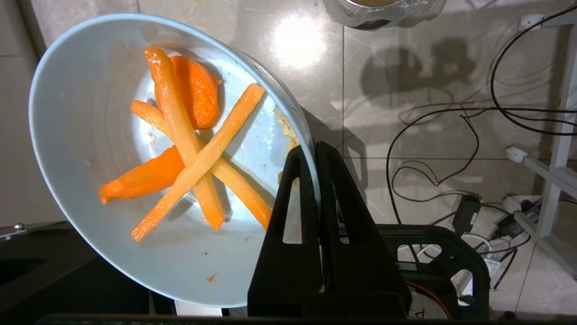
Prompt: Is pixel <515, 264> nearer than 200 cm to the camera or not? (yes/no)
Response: Yes

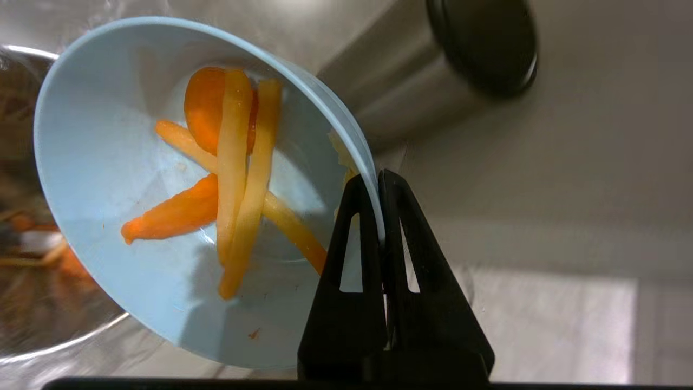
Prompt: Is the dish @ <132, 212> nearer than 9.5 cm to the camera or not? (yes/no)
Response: No

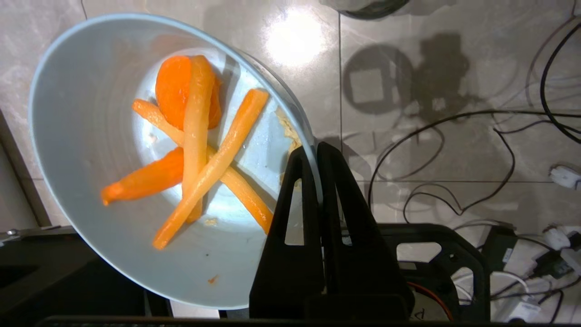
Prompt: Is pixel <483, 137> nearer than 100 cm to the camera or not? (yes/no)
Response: Yes

